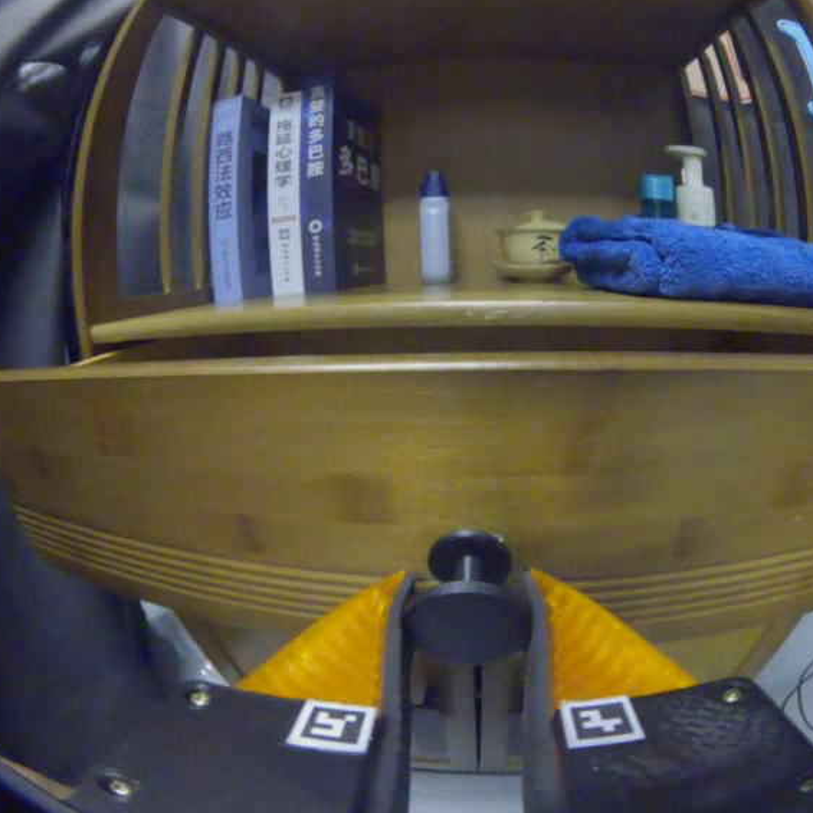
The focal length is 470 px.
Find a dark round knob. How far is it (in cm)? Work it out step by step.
Pixel: (471, 557)
Edges: (429, 555), (511, 557)
Apparent size = √((511 - 429)² + (557 - 555)²) = 82 px
Physical size ≈ 2.6 cm
Distance = focal length × physical size / apparent size = 470 × 2.6 / 82 = 14.9 cm
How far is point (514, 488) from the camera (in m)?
0.14
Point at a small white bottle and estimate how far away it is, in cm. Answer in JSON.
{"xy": [433, 209], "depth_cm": 43.6}
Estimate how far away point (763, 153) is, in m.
0.31
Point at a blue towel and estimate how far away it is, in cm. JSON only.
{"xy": [638, 255], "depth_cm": 25.2}
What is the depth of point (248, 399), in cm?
13.6
